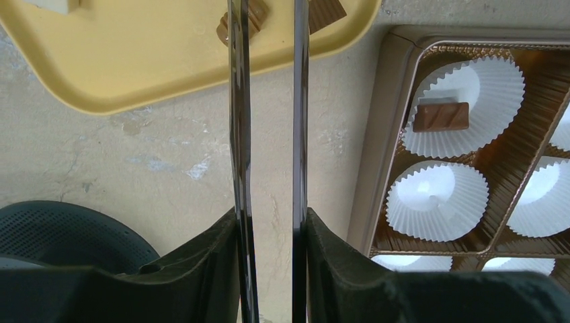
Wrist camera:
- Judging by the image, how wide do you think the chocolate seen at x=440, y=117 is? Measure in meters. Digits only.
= 0.019
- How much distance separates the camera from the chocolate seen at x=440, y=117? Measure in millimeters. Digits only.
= 202
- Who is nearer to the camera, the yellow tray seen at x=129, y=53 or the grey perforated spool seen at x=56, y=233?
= yellow tray
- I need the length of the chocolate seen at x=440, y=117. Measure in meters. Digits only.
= 0.036
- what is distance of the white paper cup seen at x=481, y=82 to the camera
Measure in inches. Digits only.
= 7.5
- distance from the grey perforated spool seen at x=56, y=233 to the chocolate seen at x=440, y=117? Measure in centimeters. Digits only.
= 36.8
